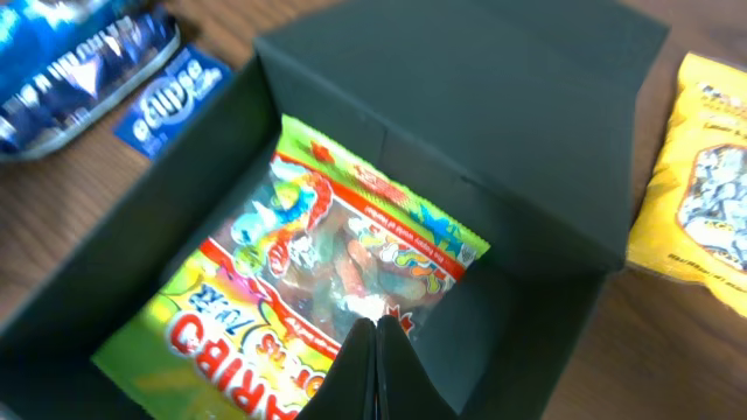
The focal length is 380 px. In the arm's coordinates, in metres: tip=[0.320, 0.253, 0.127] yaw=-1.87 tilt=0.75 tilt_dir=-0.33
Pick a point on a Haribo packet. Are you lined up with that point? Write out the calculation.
Haribo packet: pixel (689, 233)
Going straight down, the gripper lands at: (362, 340)
Gap right in the picture ≈ 0.196 m
Gap up in the picture ≈ 0.063 m
Picture right, in the arm's axes = (cos(yaw), sin(yaw)) = (cos(-1.87), sin(-1.87)) = (-0.295, -0.956)
Picture up, in the arm's axes = (-sin(yaw), cos(yaw)) = (0.956, -0.295)
Move = gap right · picture right + gap up · picture up = 0.196 · (-0.295, -0.956) + 0.063 · (0.956, -0.295) = (0.002, -0.206) m
Target = tip + move = (0.320, 0.253) + (0.002, -0.206) = (0.322, 0.047) m
Distance to move = √(0.002² + (-0.206)²) = 0.206 m
Lined up (within 0.02 m)? 0.206 ≥ 0.02, so no
